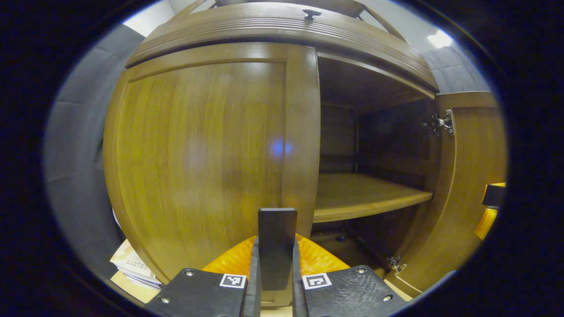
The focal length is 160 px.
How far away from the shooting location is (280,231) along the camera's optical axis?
10.9cm

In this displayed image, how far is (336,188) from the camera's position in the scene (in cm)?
29.4

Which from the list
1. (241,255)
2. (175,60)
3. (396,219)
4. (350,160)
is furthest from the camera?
(350,160)

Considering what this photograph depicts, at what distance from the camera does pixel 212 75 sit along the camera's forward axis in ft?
0.440

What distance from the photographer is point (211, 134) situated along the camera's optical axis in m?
0.141

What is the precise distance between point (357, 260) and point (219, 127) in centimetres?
52.9

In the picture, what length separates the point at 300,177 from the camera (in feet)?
0.492

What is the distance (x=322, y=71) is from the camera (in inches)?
7.83

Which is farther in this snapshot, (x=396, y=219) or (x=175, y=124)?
(x=396, y=219)

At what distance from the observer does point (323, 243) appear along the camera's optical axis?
464mm

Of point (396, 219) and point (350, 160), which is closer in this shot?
point (396, 219)

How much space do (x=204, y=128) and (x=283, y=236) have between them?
134mm

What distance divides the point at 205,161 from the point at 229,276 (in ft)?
0.395

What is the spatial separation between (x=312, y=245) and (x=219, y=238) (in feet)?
0.371

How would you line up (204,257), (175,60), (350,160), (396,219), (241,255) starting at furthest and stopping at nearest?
(350,160) > (396,219) > (204,257) > (175,60) > (241,255)

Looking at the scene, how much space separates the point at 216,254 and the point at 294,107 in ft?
0.724

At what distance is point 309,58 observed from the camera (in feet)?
0.467

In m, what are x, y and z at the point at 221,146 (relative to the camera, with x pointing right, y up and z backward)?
(-0.059, 0.014, -0.144)

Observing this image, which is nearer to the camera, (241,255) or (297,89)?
(241,255)

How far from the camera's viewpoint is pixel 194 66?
0.423 ft

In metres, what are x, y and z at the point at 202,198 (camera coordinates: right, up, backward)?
(-0.084, -0.048, -0.145)

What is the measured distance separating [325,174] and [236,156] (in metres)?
0.371

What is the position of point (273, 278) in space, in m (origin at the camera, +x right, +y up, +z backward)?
(-0.005, -0.125, -0.103)
